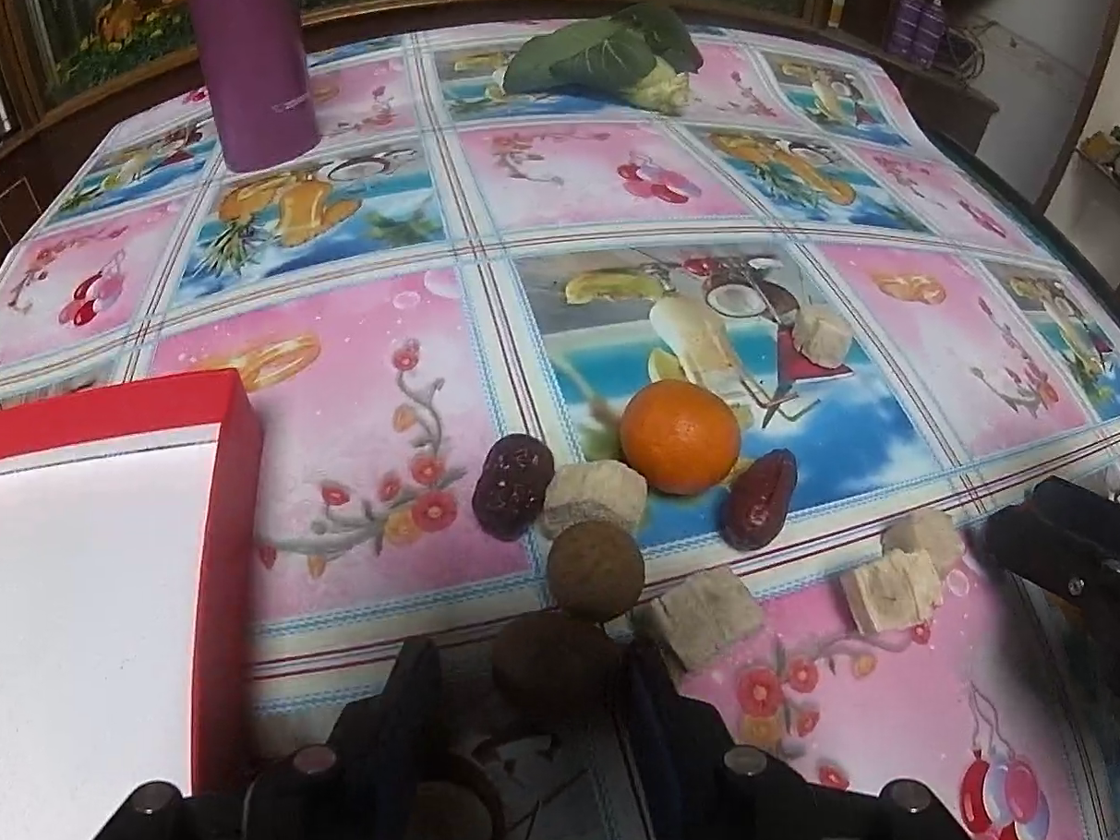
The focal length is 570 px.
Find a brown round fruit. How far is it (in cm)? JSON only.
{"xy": [595, 566], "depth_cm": 12.1}
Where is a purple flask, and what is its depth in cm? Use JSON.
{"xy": [261, 125], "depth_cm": 24.6}
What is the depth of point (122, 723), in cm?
10.8
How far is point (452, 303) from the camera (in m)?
0.192
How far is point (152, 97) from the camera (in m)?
0.734
